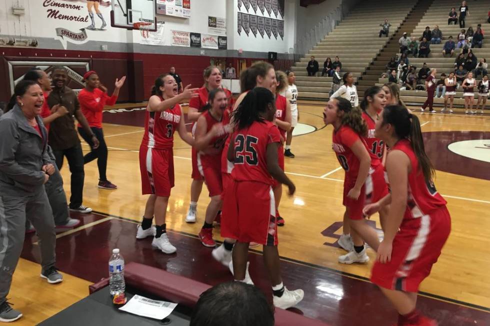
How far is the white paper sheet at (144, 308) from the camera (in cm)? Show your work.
Endpoints: (118, 309), (177, 303)
Actual span ≈ 38.8 cm
Span in the image = √((177 - 118)² + (309 - 303)²) = 59 px
Focal length ≈ 430 px
Depth = focal length · actual span / span in the image = 430 · 38.8 / 59 = 282.8 cm
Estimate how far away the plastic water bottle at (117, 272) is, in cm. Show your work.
Endpoints: (115, 248), (117, 293)
Actual span ≈ 32.0 cm
Span in the image = √((117 - 115)² + (293 - 248)²) = 45 px
Depth = focal length · actual span / span in the image = 430 · 32.0 / 45 = 305.8 cm
